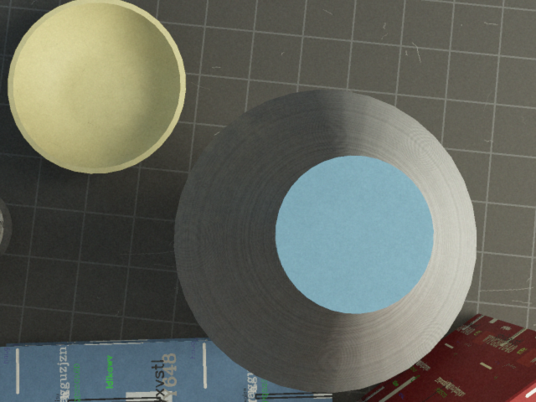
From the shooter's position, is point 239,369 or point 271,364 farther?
point 239,369

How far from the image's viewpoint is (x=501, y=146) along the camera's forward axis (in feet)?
1.513

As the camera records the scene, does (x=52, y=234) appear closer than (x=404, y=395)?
No

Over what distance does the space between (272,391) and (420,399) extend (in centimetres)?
9.5

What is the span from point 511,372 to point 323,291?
21.0cm

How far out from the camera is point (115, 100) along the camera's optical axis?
0.459 meters

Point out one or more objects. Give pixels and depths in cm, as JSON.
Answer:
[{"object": "bottle", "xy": [325, 241], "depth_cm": 14.7}]

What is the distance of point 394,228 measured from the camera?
0.484ft

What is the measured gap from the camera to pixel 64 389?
1.433 feet

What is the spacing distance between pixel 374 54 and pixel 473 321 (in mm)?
166

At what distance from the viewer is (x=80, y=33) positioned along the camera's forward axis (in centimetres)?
45.4

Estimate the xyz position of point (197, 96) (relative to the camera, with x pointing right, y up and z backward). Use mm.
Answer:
(-42, 62, -464)

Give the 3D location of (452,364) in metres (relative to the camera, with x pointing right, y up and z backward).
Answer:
(0.093, -0.083, -0.393)

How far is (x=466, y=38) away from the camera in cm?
46.5

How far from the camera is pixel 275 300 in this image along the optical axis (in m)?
0.182

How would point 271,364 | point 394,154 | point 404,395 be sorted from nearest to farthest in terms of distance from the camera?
point 394,154 < point 271,364 < point 404,395

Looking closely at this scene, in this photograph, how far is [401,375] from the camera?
438 millimetres

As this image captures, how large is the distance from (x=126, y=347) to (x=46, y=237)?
82 millimetres
